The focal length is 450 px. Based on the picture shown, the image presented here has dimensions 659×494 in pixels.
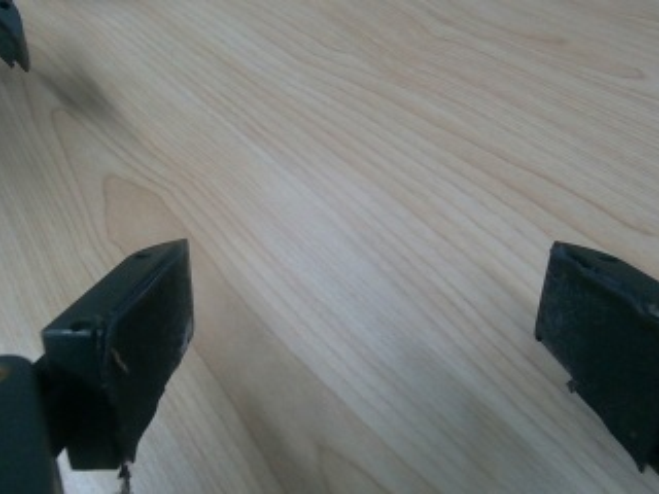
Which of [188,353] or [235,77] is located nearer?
[188,353]

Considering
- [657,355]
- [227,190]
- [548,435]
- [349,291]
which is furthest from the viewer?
[227,190]

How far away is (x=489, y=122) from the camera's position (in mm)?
191

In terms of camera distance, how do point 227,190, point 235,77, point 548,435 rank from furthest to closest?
point 235,77
point 227,190
point 548,435

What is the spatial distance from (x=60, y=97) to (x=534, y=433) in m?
0.229

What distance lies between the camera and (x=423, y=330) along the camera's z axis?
5.12 inches

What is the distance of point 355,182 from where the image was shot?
0.553 feet

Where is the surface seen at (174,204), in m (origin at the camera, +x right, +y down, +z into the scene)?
(-0.056, -0.015, 0.161)

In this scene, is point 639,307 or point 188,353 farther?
point 188,353

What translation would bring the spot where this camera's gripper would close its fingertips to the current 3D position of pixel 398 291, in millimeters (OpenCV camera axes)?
(15, 7, 26)

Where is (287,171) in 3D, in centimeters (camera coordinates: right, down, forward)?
(-1.6, -2.9, 17.2)

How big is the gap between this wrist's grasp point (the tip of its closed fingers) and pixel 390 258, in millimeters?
36

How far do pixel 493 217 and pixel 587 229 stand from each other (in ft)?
0.103

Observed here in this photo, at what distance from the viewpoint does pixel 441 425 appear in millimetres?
114

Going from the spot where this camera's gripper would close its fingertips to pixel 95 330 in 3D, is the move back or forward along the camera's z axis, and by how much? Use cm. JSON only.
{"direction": "back", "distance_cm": 5.4}

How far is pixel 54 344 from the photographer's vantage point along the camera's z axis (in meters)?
0.059

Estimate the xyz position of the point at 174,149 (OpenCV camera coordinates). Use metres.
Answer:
(-0.063, -0.040, 0.180)

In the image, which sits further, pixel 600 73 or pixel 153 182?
pixel 600 73

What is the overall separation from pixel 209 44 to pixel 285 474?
0.693ft

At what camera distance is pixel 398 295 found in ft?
0.451

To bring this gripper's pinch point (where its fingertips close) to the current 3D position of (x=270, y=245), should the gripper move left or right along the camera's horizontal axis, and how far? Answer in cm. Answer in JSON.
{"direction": "left", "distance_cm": 2.6}

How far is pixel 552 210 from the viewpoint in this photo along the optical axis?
15.9 centimetres

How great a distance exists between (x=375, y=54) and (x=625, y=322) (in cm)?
19.0

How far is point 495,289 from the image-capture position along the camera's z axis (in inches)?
5.47

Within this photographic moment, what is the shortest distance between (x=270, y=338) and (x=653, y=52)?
0.784 feet

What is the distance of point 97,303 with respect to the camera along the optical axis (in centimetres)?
6.6

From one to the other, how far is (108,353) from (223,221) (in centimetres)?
9.9
